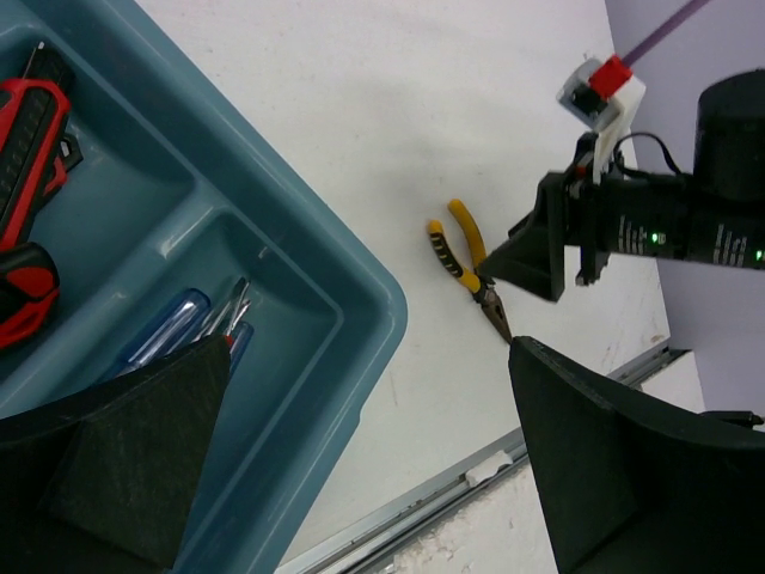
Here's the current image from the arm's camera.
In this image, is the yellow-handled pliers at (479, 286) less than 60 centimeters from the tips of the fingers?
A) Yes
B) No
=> A
